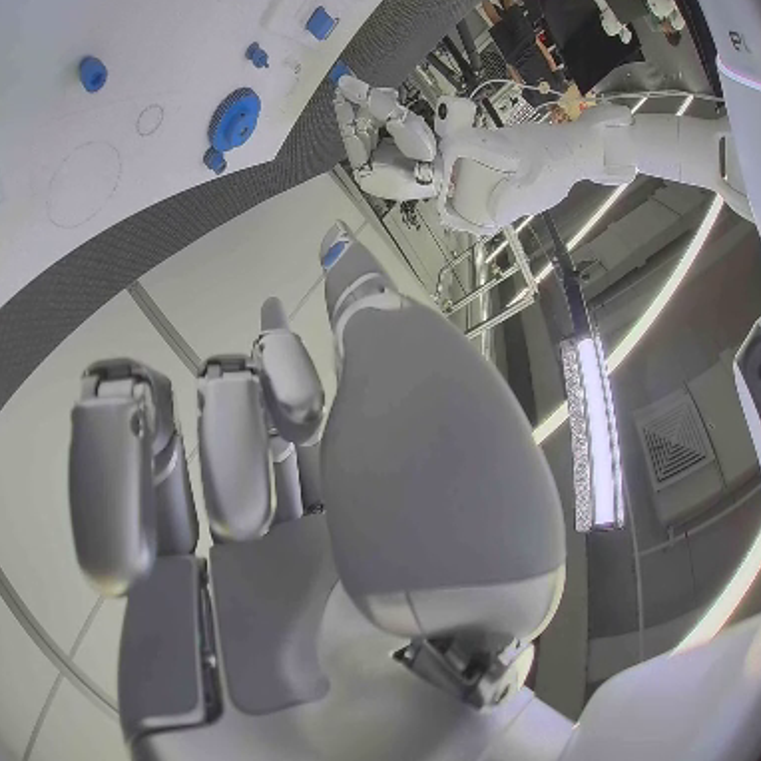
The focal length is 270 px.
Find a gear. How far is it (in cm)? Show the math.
Pixel: (238, 118)
Endpoints: (219, 152), (250, 89)
Span in the image = √((250 - 219)² + (152 - 89)²) = 70 px
Real span ≈ 6.1 cm
Depth = focal length × real span / span in the image = 270 × 6.1 / 70 = 23.5 cm
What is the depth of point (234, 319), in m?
1.079
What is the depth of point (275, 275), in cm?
121.7
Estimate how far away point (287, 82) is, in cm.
25.7
